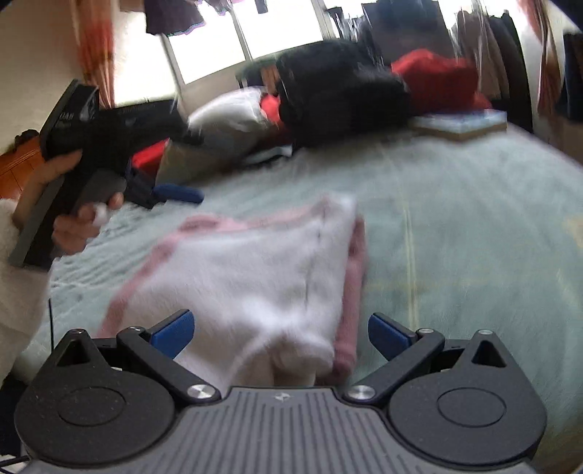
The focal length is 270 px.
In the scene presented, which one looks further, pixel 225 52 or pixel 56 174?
pixel 225 52

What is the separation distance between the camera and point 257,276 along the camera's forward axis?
7.79 inches

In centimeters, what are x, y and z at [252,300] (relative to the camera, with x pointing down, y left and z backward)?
(3.3, 2.0, -17.7)

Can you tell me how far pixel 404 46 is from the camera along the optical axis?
1.25m

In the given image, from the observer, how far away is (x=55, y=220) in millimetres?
158

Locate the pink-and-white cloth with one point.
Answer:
(255, 277)

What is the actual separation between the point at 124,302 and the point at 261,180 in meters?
0.40

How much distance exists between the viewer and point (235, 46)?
2.07 metres

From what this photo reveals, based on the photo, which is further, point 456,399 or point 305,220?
point 305,220

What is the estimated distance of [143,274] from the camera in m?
0.26

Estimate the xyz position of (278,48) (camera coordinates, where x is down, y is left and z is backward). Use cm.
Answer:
(-189.7, 3.3, -204.2)

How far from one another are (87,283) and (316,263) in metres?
0.43

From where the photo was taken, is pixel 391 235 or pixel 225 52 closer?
pixel 391 235

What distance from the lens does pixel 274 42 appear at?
201.2cm

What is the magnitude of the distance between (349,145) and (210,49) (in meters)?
2.51

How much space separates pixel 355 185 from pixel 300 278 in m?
0.26

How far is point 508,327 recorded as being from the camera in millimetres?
136

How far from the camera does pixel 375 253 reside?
9.55 inches
